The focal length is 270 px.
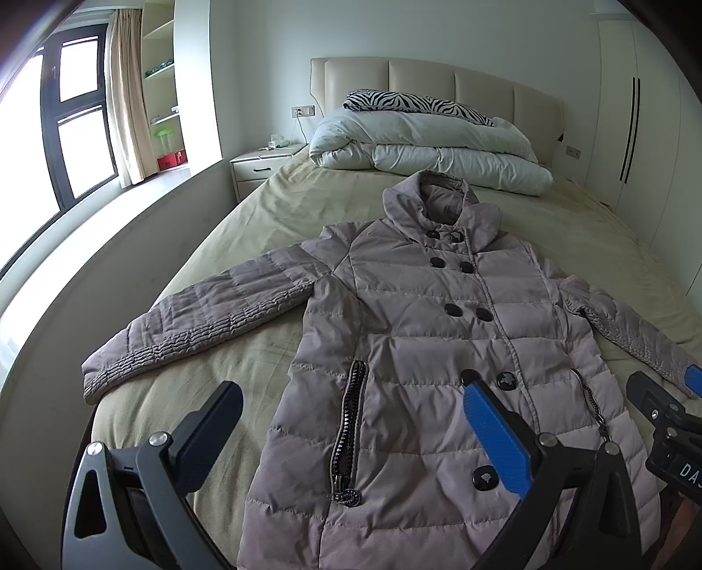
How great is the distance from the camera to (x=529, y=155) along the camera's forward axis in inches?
30.27

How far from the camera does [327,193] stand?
731 mm

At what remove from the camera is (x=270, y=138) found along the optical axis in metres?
1.733

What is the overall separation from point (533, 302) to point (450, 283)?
15.0 cm

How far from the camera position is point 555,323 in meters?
0.329

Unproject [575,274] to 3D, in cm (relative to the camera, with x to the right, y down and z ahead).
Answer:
(52.4, -6.7, 46.6)

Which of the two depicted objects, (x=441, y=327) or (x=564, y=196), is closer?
(x=441, y=327)

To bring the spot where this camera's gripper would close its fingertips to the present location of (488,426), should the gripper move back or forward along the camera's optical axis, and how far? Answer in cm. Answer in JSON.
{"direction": "back", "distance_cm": 4.4}

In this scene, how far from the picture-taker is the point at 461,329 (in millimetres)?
328

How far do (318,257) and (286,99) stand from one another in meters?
1.806

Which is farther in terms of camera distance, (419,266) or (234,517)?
(419,266)

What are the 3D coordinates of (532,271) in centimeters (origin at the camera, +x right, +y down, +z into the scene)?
(34.3, -5.9, 42.5)

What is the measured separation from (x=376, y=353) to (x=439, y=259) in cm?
23.9

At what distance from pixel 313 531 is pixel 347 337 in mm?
208

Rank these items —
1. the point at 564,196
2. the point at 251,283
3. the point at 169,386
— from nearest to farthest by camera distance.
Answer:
the point at 169,386 < the point at 251,283 < the point at 564,196

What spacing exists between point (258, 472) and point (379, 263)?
34.5cm

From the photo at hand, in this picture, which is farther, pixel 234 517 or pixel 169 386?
pixel 169 386

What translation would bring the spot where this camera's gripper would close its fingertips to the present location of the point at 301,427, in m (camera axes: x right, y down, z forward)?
(-0.047, 0.082, 0.099)

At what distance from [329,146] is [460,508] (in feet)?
3.477

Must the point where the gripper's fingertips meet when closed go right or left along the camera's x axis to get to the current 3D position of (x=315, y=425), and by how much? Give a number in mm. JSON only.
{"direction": "left", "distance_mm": 34}

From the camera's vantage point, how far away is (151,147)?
1.372 metres

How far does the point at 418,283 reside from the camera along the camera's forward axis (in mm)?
390

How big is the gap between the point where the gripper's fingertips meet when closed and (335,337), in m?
0.171

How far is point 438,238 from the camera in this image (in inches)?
19.42

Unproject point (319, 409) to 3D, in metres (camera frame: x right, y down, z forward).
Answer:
(-0.031, 0.102, 0.241)

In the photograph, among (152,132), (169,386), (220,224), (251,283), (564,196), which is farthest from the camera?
(152,132)

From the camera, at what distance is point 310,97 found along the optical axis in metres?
1.489
